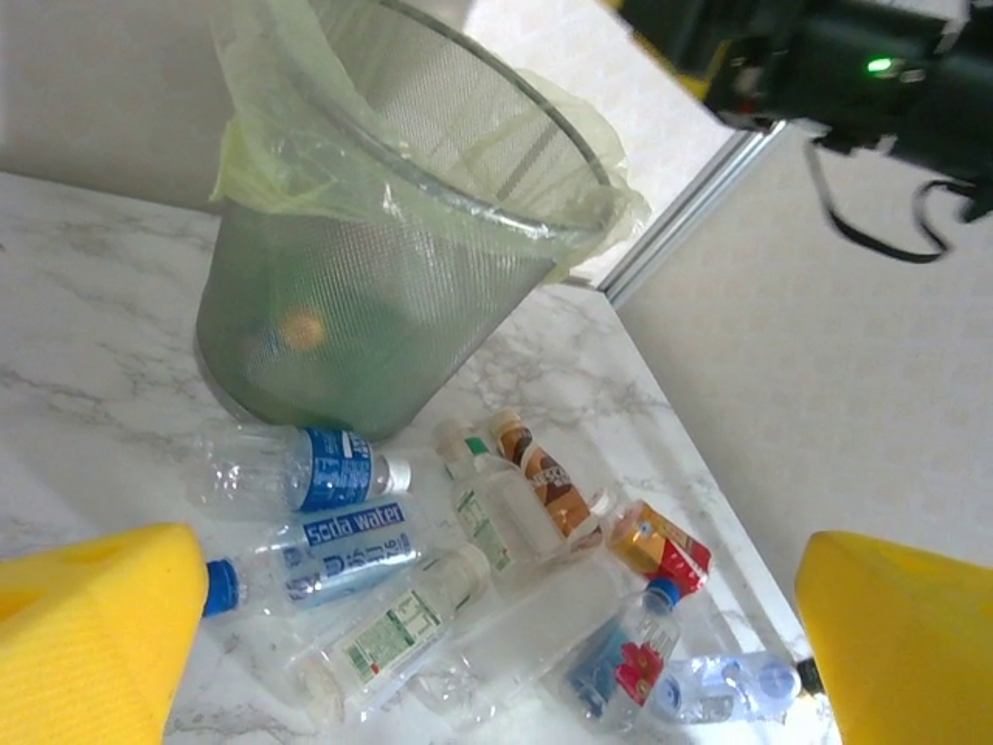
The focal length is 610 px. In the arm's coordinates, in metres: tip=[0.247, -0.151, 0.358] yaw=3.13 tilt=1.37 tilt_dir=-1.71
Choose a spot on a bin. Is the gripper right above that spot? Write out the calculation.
Bin: at (388, 264)
Where the gripper would land: below the picture
Gap right in the picture ≈ 0.003 m
Gap up in the picture ≈ 0.259 m
Picture right, in the arm's axes = (cos(yaw), sin(yaw)) = (cos(3.13), sin(3.13)) = (-1.000, 0.012)
Picture up, in the arm's axes = (-sin(yaw), cos(yaw)) = (-0.012, -1.000)
Move = gap right * picture right + gap up * picture up = 0.003 * (-1.000, 0.012) + 0.259 * (-0.012, -1.000) = (-0.006, -0.259) m
New position = tip + move = (0.247, -0.151) + (-0.006, -0.259) = (0.241, -0.410) m
Distance to move = sqrt((-0.006)^2 + (-0.259)^2) = 0.259 m
Lined up (within 0.02 m)? 0.259 >= 0.02, so no
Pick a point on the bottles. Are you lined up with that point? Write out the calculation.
Bottles: at (335, 471)
Where the gripper would land: below the picture
Gap right in the picture ≈ 0.039 m
Gap up in the picture ≈ 0.220 m
Picture right, in the arm's axes = (cos(yaw), sin(yaw)) = (cos(3.13), sin(3.13)) = (-1.000, 0.012)
Picture up, in the arm's axes = (-sin(yaw), cos(yaw)) = (-0.012, -1.000)
Move = gap right * picture right + gap up * picture up = 0.039 * (-1.000, 0.012) + 0.220 * (-0.012, -1.000) = (-0.042, -0.220) m
New position = tip + move = (0.247, -0.151) + (-0.042, -0.220) = (0.205, -0.371) m
Distance to move = sqrt((-0.042)^2 + (-0.220)^2) = 0.224 m
Lined up (within 0.02 m)? 0.224 >= 0.02, so no
